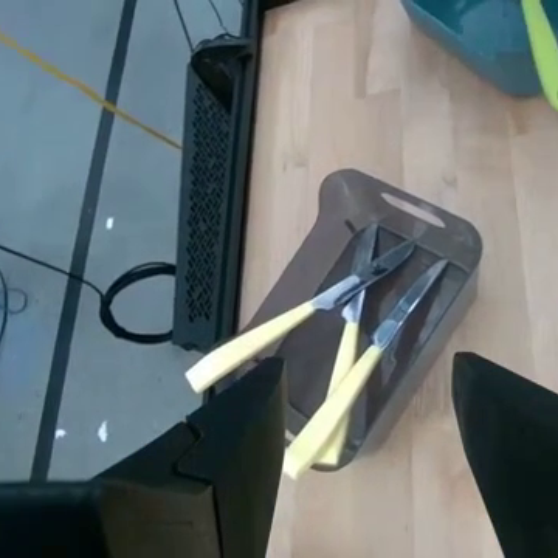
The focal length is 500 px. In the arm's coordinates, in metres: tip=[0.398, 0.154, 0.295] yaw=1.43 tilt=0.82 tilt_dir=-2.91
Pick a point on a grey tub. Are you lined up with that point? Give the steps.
Grey tub: at (430, 254)
Going straight down, the gripper lands at: (481, 458)
Gap right in the image ≈ -0.022 m
Gap up in the image ≈ 0.163 m
Image right, in the arm's axes = (cos(yaw), sin(yaw)) = (cos(1.43), sin(1.43)) = (0.140, 0.990)
Image up, in the arm's axes = (-sin(yaw), cos(yaw)) = (-0.990, 0.140)
Move = gap right × image right + gap up × image up = -0.022 × (0.140, 0.990) + 0.163 × (-0.990, 0.140) = (-0.164, 0.001) m
Goal = tip + move = (0.398, 0.154) + (-0.164, 0.001) = (0.234, 0.155) m
Length of the move = √((-0.164)² + 0.001²) = 0.164 m
Lined up (within 0.02 m)? 0.164 ≥ 0.02, so no
